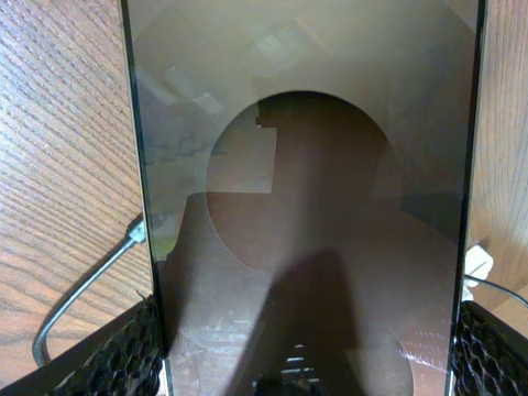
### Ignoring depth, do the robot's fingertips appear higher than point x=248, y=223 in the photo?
Nope.

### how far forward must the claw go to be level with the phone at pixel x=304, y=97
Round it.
Approximately 1 centimetre.

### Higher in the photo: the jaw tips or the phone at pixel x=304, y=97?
In the photo, the phone at pixel x=304, y=97 appears higher than the jaw tips.

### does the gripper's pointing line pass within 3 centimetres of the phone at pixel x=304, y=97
Nope.

